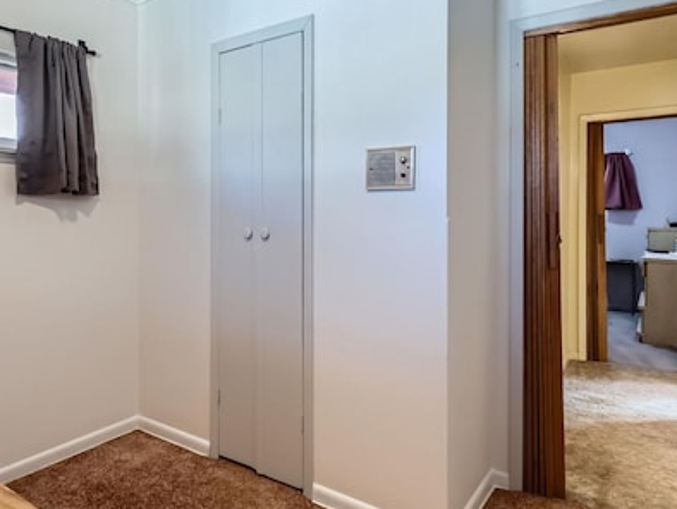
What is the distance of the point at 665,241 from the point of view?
6.58m

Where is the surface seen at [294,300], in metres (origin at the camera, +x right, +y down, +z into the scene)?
(-0.20, 0.19, 2.27)

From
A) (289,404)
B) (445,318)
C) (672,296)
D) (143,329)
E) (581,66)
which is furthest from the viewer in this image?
(672,296)

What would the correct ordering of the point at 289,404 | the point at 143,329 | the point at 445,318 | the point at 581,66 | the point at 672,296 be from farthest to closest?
the point at 672,296, the point at 581,66, the point at 143,329, the point at 289,404, the point at 445,318

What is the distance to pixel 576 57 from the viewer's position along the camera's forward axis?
3.89 metres

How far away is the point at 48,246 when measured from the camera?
90.6 inches

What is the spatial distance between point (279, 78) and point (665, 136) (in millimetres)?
6418

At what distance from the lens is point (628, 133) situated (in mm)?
7220

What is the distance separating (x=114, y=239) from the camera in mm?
2635

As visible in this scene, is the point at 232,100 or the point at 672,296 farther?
the point at 672,296

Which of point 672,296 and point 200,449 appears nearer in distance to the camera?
point 200,449

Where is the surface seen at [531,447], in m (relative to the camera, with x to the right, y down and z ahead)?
(0.81, 0.83, 2.49)

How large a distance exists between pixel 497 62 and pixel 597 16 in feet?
1.28

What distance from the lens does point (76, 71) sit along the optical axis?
2312mm

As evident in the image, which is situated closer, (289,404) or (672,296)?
(289,404)

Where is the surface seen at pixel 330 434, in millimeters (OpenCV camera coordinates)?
(-49, 730, 2213)

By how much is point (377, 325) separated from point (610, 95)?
11.0ft

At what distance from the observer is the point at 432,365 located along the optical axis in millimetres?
1987

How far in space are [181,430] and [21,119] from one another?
1.72m

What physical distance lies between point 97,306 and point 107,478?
815 millimetres

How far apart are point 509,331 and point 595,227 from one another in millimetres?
2657

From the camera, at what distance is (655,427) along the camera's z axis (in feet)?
10.9

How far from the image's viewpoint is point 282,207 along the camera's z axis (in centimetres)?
228
